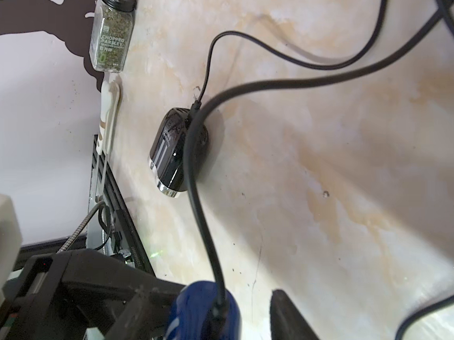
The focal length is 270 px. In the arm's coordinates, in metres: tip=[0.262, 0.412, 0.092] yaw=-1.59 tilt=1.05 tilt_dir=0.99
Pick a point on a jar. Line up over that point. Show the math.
Jar: pixel (115, 5)
Spot straight below the gripper: (336, 263)
Gap right in the picture ~ -0.270 m
Gap up in the picture ~ 0.235 m
Picture right, in the arm's axes = (cos(yaw), sin(yaw)) = (cos(-1.59), sin(-1.59)) = (-0.019, -1.000)
Picture up, in the arm's axes = (-sin(yaw), cos(yaw)) = (1.000, -0.019)
Move = gap right * picture right + gap up * picture up = -0.270 * (-0.019, -1.000) + 0.235 * (1.000, -0.019) = (0.240, 0.266) m
Goal = tip + move = (0.262, 0.412) + (0.240, 0.266) = (0.502, 0.678) m
Length of the move = sqrt(0.240**2 + 0.266**2) = 0.358 m
Lined up before the move (within 0.02 m)? 0.358 >= 0.02, so no
